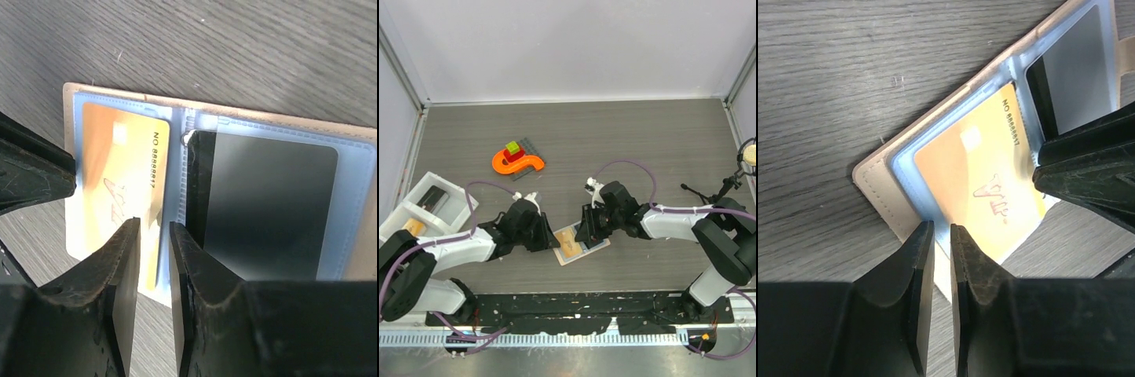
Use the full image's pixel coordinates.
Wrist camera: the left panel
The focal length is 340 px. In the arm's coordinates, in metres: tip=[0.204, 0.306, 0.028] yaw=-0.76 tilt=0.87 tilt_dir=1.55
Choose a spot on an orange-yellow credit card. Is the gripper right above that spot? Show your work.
Orange-yellow credit card: at (117, 169)
Where the gripper would land: (161, 223)
Offset right in the image ≈ -0.027 m
Offset up in the image ≈ 0.021 m
Image right, in the arm's axes = (cos(yaw), sin(yaw)) = (cos(-0.76), sin(-0.76)) = (0.725, -0.689)
Image up, in the arm's axes = (-sin(yaw), cos(yaw)) = (0.689, 0.725)
Move = offset right · image right + offset up · image up = -0.027 · (0.725, -0.689) + 0.021 · (0.689, 0.725) = (-0.005, 0.034) m
Target = tip + move = (0.204, 0.306) + (-0.005, 0.034) = (0.199, 0.340) m
Distance to move = √((-0.005)² + 0.034²) = 0.034 m
Lined up (within 0.02 m)? 0.034 ≥ 0.02, so no
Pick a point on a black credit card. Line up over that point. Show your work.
Black credit card: at (263, 204)
Where the gripper would land: (161, 223)
Offset right in the image ≈ 0.046 m
Offset up in the image ≈ 0.019 m
Image right, in the arm's axes = (cos(yaw), sin(yaw)) = (cos(-0.76), sin(-0.76)) = (0.725, -0.689)
Image up, in the arm's axes = (-sin(yaw), cos(yaw)) = (0.689, 0.725)
Move = offset right · image right + offset up · image up = 0.046 · (0.725, -0.689) + 0.019 · (0.689, 0.725) = (0.046, -0.018) m
Target = tip + move = (0.204, 0.306) + (0.046, -0.018) = (0.250, 0.288) m
Distance to move = √(0.046² + (-0.018)²) = 0.049 m
Lined up before the move (within 0.02 m)? 0.049 ≥ 0.02, so no
